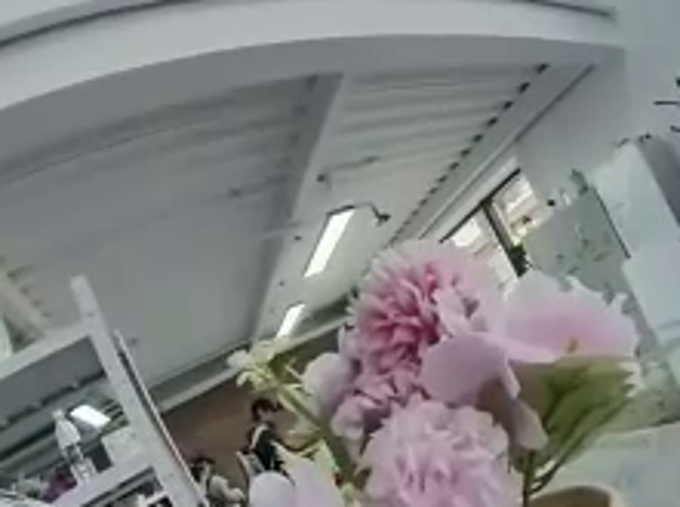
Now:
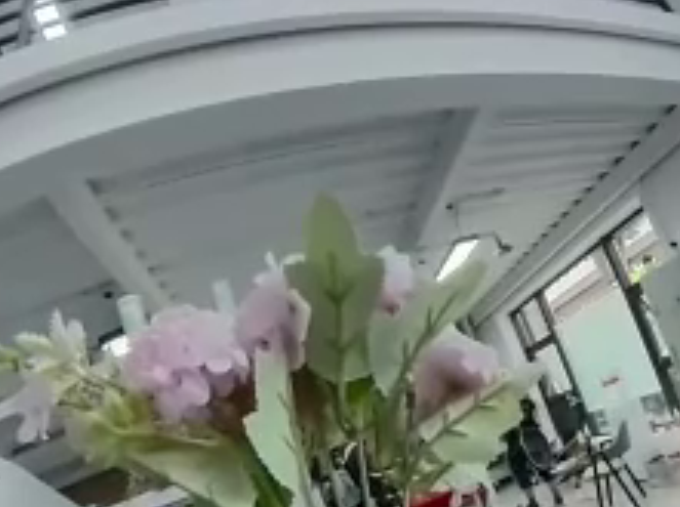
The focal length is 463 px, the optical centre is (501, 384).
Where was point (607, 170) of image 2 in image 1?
[482, 132]
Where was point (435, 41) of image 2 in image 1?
[294, 6]
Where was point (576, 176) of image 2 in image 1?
[450, 140]
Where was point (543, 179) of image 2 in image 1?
[417, 145]
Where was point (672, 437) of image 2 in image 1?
hidden
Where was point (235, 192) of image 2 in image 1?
[92, 180]
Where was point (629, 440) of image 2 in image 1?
hidden
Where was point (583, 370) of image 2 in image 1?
hidden
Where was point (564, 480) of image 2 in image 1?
hidden
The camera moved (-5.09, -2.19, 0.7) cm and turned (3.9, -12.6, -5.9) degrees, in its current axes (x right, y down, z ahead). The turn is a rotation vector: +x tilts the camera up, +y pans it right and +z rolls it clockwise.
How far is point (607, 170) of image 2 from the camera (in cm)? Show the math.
In image 1: (482, 132)
Lens distortion: too large to triangulate
Depth by eye ~ 392.9 cm
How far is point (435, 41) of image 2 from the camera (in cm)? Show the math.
In image 1: (294, 6)
Lens distortion: too large to triangulate
Depth by eye ~ 175.4 cm
